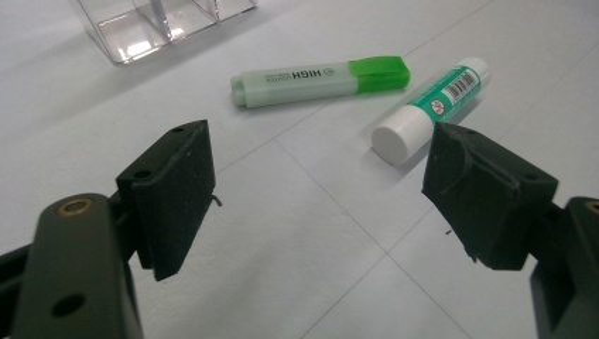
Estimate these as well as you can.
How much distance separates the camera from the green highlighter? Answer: 19.2 centimeters
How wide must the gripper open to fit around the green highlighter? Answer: 2.1 centimeters
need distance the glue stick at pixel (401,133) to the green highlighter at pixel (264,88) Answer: 8.7 centimeters
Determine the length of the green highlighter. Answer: 12.0 centimeters
